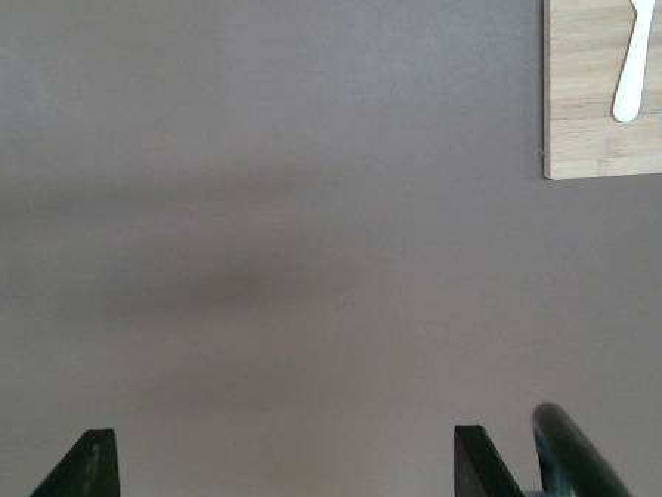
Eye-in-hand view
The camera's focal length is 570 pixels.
Need the camera-distance difference: the surface at (288, 258) minus the surface at (457, 491). Reply in plain English.
=> Roughly 40.9 cm farther from the camera.
how far away is the surface at (503, 414) from the camera in this shot
Reply in plain English.
=> The camera is 60.0 cm from the surface at (503, 414).
Range to the surface at (207, 337)? Reply in plain English.
=> 58.0 cm, roughly.
How far does the surface at (503, 414) sit from the surface at (303, 406)? Reply in plain English.
=> That's roughly 20.7 cm.
